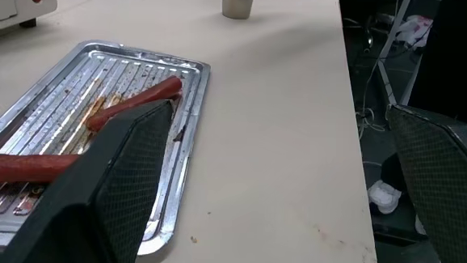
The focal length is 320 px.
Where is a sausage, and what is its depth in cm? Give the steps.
Position in the image: (170, 87)
Edge pixels: (87, 128), (181, 82)
Apparent size = √((181 - 87)² + (128 - 82)²) = 105 px
True size ≈ 8.5 cm
Distance = focal length · true size / apparent size = 320 · 8.5 / 105 = 25.9 cm
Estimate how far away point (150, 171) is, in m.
0.082
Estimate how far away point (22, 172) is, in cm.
18.5
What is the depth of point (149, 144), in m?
0.081
